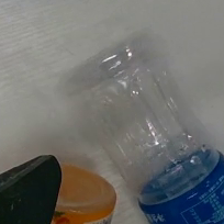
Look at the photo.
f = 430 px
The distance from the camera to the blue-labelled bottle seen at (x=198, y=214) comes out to 24.9 cm.
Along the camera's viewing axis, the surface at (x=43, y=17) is 28.8 cm out.
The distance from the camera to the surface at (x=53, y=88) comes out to 29.0 cm.
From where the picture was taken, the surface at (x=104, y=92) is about 29.6 cm away.
